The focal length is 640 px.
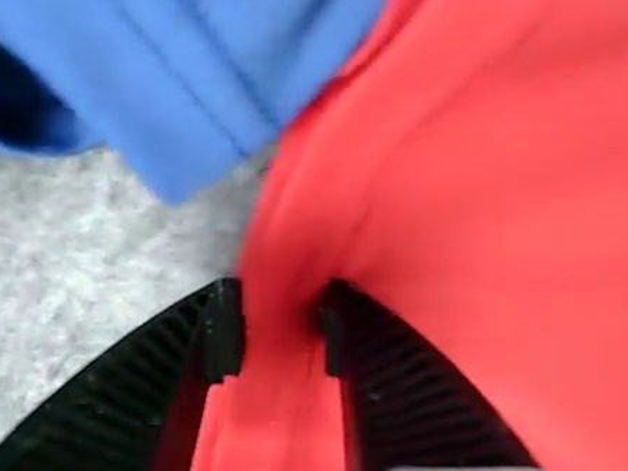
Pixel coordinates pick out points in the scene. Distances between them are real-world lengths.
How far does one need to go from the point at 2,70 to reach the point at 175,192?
3.5 centimetres

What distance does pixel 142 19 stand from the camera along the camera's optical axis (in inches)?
2.68

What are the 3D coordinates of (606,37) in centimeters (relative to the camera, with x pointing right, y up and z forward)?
(4.3, 2.9, 9.8)

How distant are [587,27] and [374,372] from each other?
59mm

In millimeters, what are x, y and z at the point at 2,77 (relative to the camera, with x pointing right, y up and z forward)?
(-47, 24, 93)

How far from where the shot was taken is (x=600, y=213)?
119mm

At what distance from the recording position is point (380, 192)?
4.38 inches

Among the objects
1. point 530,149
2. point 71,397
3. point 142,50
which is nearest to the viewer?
point 142,50

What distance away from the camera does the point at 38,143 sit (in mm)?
98

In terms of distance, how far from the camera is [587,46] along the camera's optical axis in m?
0.099

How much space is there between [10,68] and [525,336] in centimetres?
10.5

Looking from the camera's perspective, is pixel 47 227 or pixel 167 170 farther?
pixel 47 227

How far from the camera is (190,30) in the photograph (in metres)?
0.071

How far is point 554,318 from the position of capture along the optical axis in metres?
0.130

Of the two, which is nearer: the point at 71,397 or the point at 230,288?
the point at 71,397

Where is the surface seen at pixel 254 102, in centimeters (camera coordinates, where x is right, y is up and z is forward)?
(-0.8, 1.7, 8.2)

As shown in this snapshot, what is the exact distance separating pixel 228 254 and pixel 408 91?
0.151ft

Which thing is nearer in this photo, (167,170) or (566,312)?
(167,170)

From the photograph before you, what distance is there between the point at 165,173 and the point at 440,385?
0.049m

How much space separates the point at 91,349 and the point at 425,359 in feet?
0.219

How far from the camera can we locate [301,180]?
0.327 ft

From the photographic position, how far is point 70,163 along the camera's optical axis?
108 millimetres

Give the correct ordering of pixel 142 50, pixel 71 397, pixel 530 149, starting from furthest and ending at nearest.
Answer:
1. pixel 530 149
2. pixel 71 397
3. pixel 142 50
